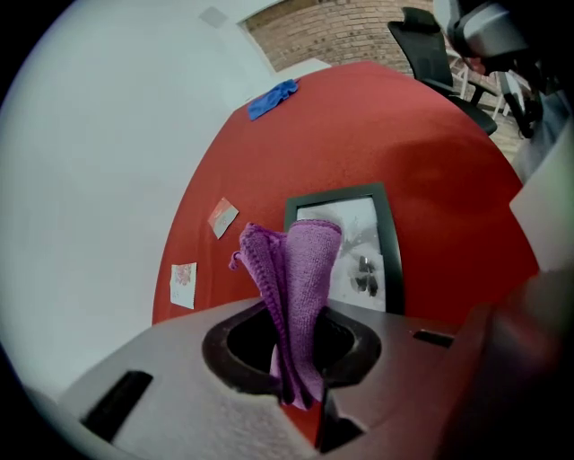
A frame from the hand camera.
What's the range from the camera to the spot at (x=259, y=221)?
Close to 19.4 centimeters.
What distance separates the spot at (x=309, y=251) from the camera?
Maybe 8.1 centimeters.
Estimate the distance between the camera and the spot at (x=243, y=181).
It's 25.6 centimeters away.
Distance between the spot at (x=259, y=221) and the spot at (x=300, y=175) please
That's roughly 9.1 centimeters.
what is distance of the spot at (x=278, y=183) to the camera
It's about 20.8 centimeters away.
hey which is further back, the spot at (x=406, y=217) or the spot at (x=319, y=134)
the spot at (x=319, y=134)
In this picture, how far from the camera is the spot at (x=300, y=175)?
Somewhere near 19.6 centimeters.
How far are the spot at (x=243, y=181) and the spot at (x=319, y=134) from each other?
Approximately 17.2 centimeters.
